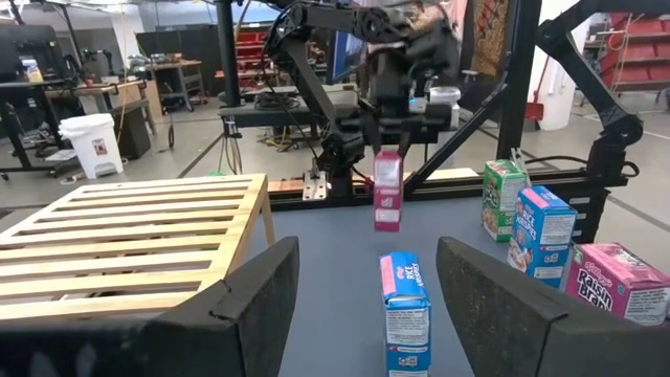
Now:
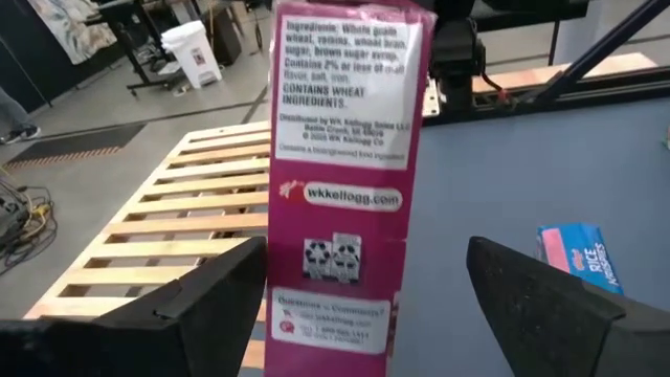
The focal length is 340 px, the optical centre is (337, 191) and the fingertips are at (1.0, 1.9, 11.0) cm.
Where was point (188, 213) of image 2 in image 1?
[71, 244]
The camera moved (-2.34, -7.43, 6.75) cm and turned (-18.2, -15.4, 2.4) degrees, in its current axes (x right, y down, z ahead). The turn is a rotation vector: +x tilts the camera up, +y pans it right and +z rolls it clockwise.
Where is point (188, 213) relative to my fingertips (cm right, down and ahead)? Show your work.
In image 1: (71, 244)
Lens distortion: small
Corrected for the turn = (71, 244) rotated by (18.2, 15.4, -2.4) degrees = (196, 142)
Shift in y = 142 − 213 = -71 px
Pixels from centre = 142 − 191 = -49 px
Depth = (focal length × move down − pixels from centre × move ahead) / shift = (340 × (-7.43) − (-49) × 6.75) / (-71) = (-2526.2 − (-330.75)) / (-71) = -2195.45 / (-71) = 30.9 cm
Right of the camera = (x − centre x) × depth / focal length = (188 − 337) × 30.9 / 340 = -13.5 cm
Down from the camera = (y − centre y) × depth / focal length = (213 − 191) × 30.9 / 340 = 2.0 cm
Offset = (right, down, depth) − fingertips = (-13.5, 2.0, 30.9) − (1.0, 1.9, 11.0) = (-14.5, 0.1, 19.9) cm
Would the fingertips close on that exact spot? no
